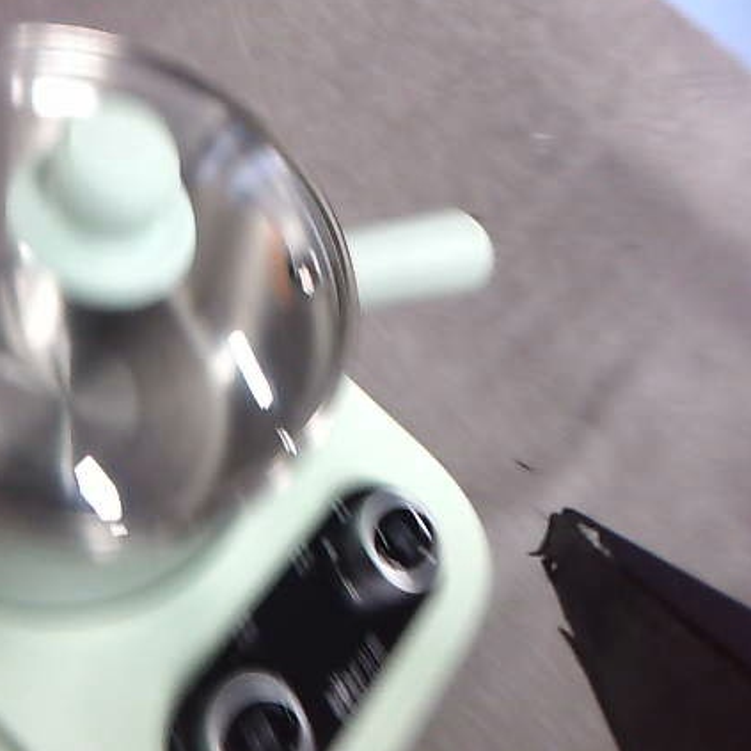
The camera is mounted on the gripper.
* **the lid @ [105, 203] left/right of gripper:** left
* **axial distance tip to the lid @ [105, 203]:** 87 mm
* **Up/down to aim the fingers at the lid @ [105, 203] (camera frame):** up
